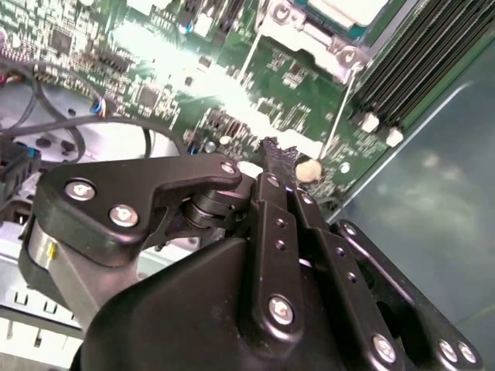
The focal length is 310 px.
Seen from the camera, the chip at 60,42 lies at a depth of 0.185 m.
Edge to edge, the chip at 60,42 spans 0.012 m.
